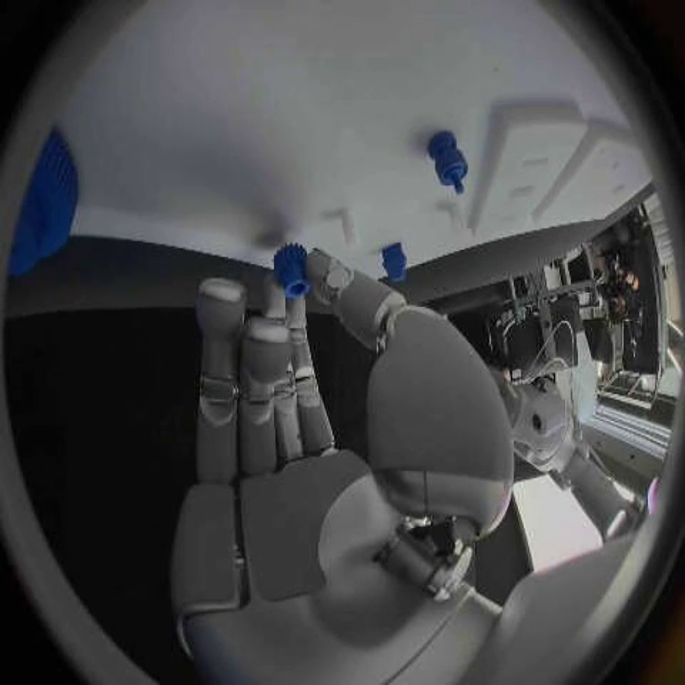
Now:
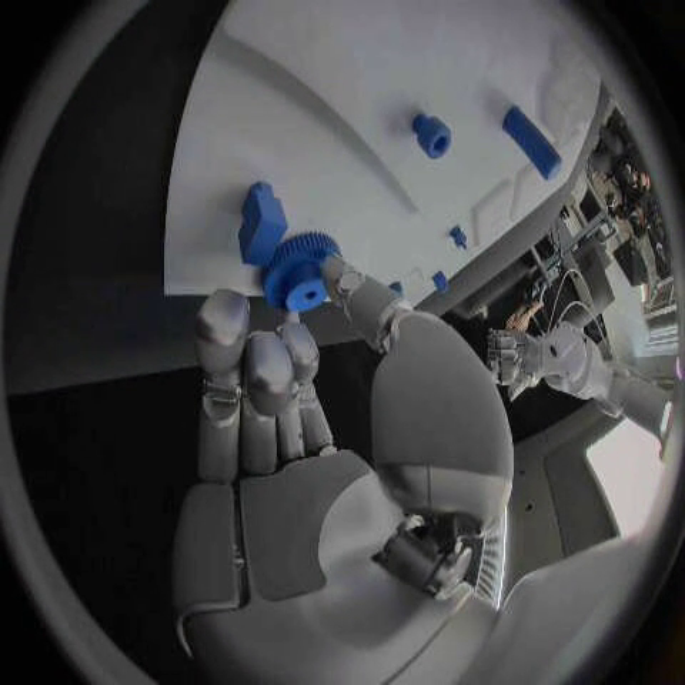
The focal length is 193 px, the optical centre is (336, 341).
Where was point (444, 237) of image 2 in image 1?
[413, 153]
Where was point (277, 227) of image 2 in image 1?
moved
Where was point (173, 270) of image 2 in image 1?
moved
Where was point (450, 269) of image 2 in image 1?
[416, 248]
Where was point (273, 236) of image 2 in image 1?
moved
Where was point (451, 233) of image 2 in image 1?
[432, 145]
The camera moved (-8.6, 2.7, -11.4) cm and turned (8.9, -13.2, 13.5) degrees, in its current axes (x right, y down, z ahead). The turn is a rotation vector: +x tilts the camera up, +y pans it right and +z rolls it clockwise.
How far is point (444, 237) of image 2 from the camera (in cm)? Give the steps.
Match in image 1: (413, 153)
Lens distortion: too large to triangulate
Depth ≈ 18.4 cm
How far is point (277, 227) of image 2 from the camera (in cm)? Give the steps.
Match in image 1: it moved, so can't triangulate
Depth ≈ 6.9 cm
